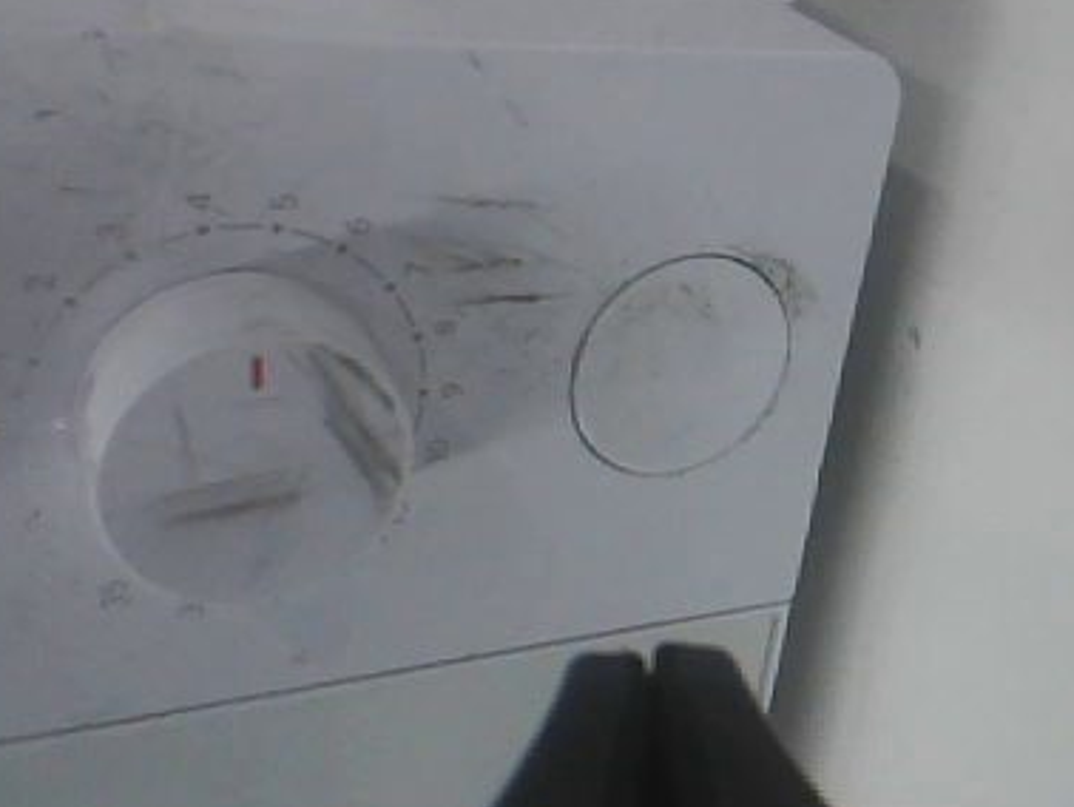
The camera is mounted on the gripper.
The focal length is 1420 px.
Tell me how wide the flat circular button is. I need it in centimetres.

3.5 centimetres.

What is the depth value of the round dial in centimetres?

16.1 centimetres.

